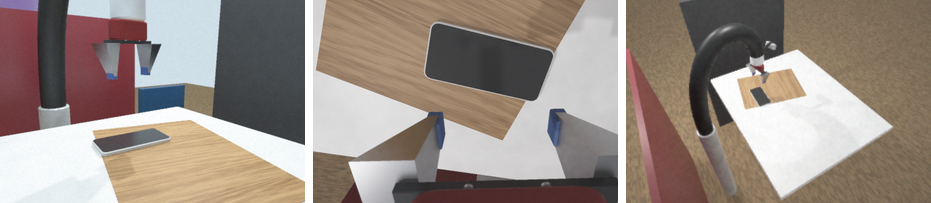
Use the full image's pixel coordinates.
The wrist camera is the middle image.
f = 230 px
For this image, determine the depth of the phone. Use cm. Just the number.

28.5

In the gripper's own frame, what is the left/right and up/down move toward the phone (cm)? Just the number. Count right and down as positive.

(-0.3, -0.3)

